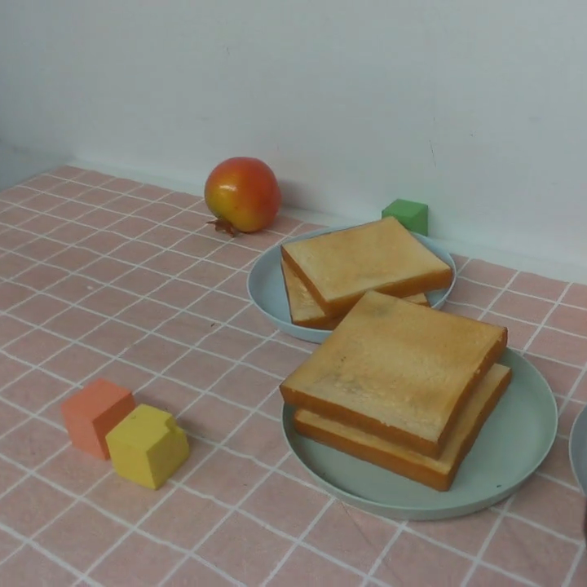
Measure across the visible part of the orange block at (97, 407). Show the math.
Physical span ≈ 5.0 cm
Edges: (77, 447), (110, 382)
Span in the image = √((110 - 77)² + (447 - 382)²) = 73 px
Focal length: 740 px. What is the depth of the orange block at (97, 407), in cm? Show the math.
Distance from the camera = focal length × physical span / span in the image = 740 × 5.0 / 73 = 50.7 cm
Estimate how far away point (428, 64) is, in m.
0.663
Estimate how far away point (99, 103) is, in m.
0.936
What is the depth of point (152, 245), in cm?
78.8
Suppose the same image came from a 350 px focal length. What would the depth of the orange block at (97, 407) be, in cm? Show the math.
Distance from the camera = focal length × physical span / span in the image = 350 × 5.0 / 73 = 24.0 cm
